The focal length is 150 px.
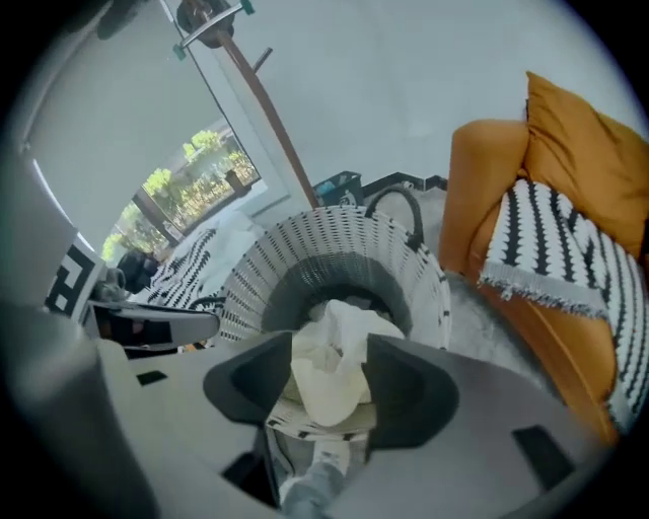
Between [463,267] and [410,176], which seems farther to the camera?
[410,176]

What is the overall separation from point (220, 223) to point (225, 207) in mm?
524

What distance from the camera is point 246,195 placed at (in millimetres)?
956

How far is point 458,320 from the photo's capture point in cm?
43.9

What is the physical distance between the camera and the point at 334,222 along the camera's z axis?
0.367 meters

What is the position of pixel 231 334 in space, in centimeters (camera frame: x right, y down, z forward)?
(-20.2, 15.1, 27.4)

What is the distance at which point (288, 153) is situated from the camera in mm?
411

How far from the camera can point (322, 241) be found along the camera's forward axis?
425 mm

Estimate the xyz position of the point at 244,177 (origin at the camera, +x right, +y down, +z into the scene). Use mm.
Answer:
(-624, -635, 987)

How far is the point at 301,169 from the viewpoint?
1.494ft

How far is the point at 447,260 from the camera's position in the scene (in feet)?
1.256

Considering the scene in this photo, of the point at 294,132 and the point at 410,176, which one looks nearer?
the point at 294,132

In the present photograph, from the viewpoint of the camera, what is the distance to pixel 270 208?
2.997ft

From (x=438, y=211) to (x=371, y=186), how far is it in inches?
19.95

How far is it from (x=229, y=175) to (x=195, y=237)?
476 millimetres

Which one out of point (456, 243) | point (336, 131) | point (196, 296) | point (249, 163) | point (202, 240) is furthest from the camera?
point (249, 163)

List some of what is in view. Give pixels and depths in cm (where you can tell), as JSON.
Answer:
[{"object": "basket", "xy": [335, 237], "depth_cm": 40.0}, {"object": "cloth", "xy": [335, 335]}]

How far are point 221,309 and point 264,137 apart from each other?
86.6 centimetres
